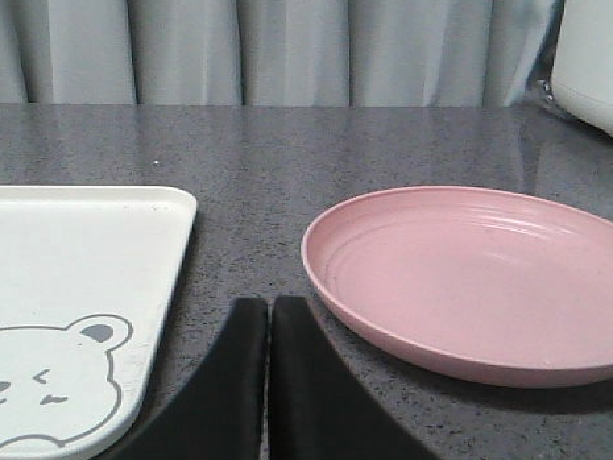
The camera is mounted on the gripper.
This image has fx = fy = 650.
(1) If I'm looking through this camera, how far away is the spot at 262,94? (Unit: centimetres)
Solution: Approximately 77.3 cm.
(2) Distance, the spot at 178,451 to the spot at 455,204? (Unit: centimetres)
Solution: Approximately 40.0 cm.
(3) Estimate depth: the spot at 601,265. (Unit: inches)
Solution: Approximately 15.3 in.
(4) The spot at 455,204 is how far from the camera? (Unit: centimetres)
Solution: Approximately 45.2 cm.
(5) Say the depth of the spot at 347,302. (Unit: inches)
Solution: Approximately 14.1 in.
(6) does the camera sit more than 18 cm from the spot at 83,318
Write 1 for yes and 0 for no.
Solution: 1
